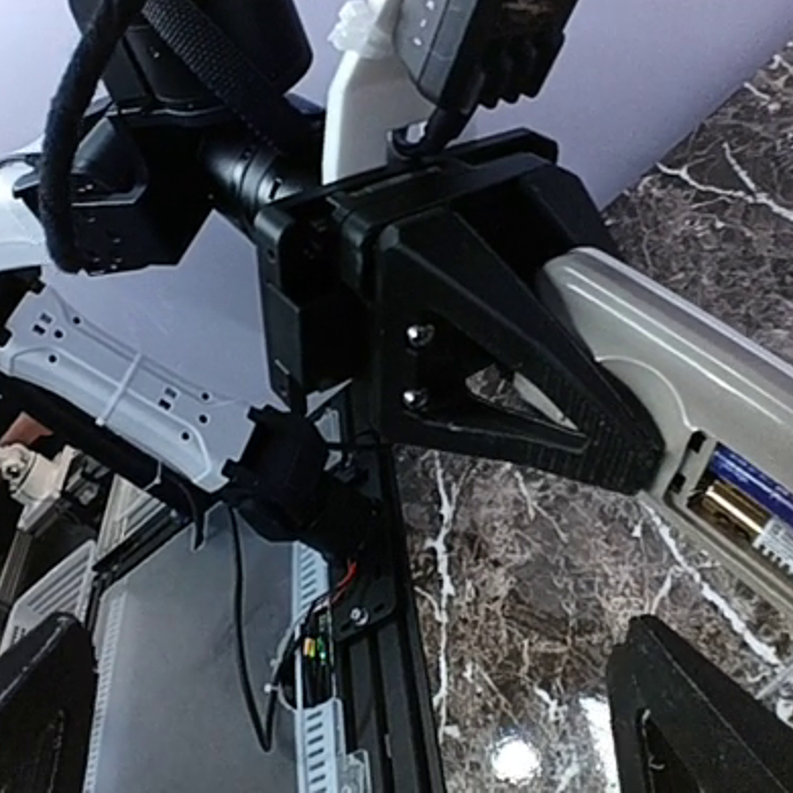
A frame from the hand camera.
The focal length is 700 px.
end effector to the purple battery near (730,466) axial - 1.5 inches
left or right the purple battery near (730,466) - Right
